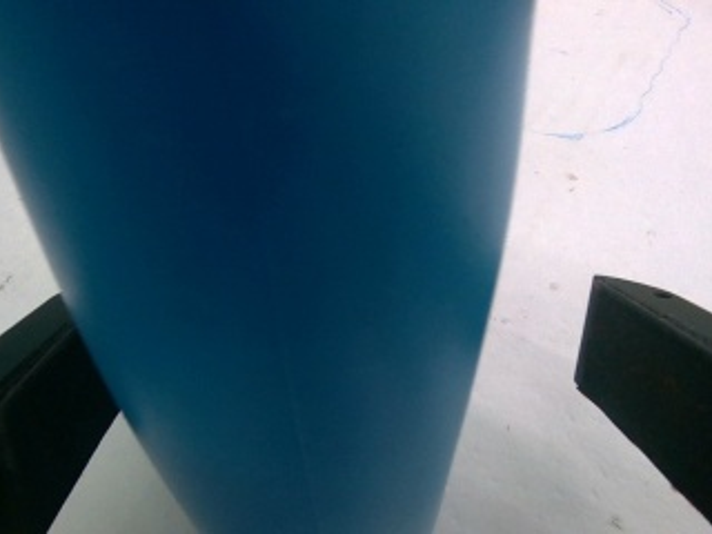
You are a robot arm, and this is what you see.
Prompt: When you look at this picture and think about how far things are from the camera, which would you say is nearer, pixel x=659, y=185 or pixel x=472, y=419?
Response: Pixel x=472, y=419

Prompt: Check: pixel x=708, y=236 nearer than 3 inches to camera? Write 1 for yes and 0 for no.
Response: 0

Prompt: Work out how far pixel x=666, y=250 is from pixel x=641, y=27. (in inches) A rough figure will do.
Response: 7 inches

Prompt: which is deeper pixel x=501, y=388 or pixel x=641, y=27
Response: Pixel x=641, y=27

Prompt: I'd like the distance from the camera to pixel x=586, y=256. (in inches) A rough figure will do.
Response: 6 inches

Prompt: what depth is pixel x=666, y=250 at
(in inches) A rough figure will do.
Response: 6 inches

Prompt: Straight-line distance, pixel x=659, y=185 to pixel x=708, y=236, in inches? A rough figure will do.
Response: 1 inch

